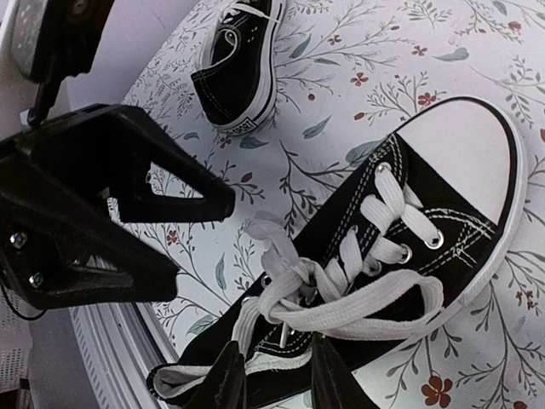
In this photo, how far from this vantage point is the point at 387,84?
0.190m

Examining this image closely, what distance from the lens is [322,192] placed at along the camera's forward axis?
0.192 meters

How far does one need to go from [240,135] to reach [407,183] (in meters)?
0.169

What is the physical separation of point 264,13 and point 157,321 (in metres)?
0.326

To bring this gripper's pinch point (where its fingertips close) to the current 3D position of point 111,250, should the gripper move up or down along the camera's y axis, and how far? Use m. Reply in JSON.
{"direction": "up", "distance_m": 0.038}

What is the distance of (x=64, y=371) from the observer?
1.059ft

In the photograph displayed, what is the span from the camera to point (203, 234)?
24.0 centimetres

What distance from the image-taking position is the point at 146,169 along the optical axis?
153 millimetres

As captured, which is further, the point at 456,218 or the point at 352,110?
the point at 352,110

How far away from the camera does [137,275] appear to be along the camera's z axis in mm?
84

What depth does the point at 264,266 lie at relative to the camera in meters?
0.133

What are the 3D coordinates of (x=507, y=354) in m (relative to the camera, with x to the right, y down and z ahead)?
(0.117, 0.076, 0.098)

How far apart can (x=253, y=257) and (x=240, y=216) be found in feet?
0.120

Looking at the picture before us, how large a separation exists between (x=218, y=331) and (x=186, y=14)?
66.8cm

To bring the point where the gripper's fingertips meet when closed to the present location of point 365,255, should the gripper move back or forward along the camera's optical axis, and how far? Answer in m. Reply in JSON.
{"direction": "forward", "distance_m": 0.025}

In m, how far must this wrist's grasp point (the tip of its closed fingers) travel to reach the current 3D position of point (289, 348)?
0.030

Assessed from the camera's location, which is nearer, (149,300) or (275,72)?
(149,300)

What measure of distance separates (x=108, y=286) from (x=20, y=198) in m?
0.044

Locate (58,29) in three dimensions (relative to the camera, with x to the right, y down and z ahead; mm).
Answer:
(-80, -65, 74)

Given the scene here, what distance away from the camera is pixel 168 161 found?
0.132 m

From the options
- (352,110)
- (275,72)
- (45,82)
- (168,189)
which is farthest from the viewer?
(168,189)

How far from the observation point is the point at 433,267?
4.45 inches

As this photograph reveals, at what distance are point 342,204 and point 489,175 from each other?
0.245 ft

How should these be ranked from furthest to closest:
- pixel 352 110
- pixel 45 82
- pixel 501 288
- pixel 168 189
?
pixel 168 189
pixel 352 110
pixel 501 288
pixel 45 82

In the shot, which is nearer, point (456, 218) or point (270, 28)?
point (456, 218)

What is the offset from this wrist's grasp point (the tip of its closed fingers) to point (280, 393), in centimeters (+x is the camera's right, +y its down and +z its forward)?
(0.2, 4.7, 3.6)

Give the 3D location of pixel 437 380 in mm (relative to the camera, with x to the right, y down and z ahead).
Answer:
(84, 92, 114)
